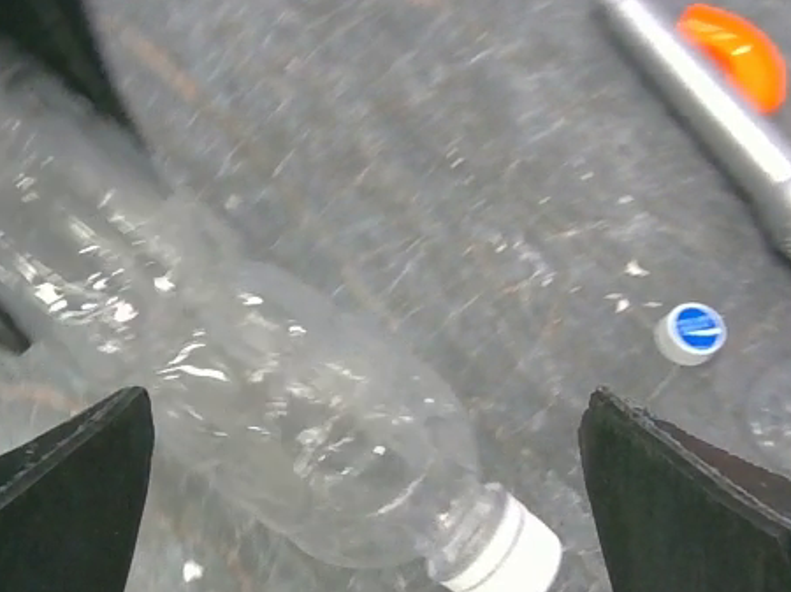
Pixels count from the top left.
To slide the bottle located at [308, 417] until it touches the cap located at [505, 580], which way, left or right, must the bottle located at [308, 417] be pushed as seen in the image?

right

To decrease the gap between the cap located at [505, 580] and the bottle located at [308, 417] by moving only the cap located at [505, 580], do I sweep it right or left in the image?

left

